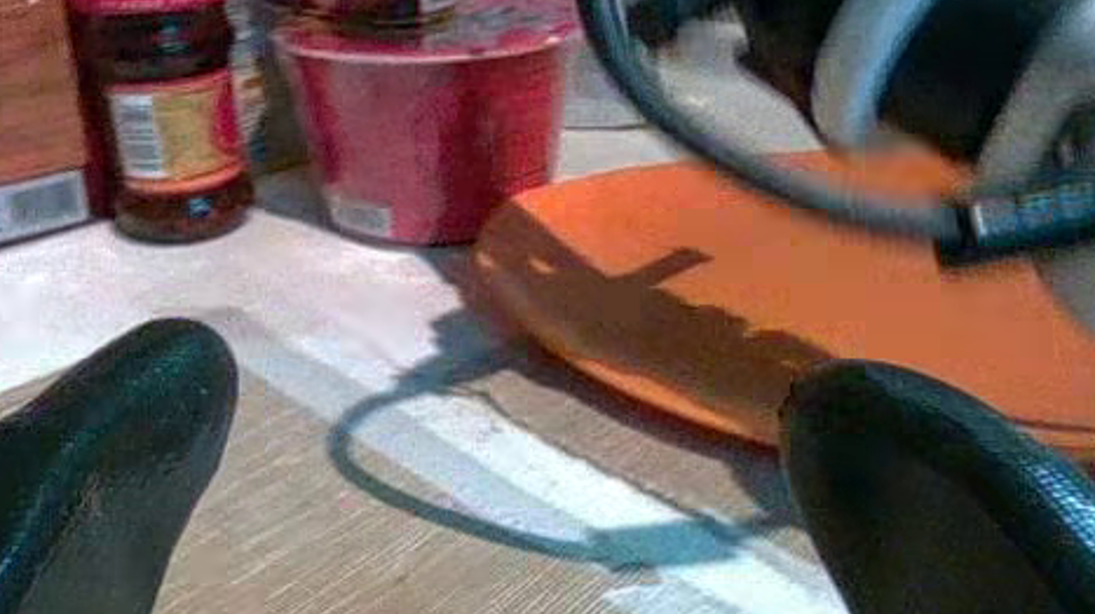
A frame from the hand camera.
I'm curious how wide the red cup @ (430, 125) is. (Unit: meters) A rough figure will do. roughly 0.10 meters
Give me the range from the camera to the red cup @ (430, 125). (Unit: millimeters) roughly 363 millimeters
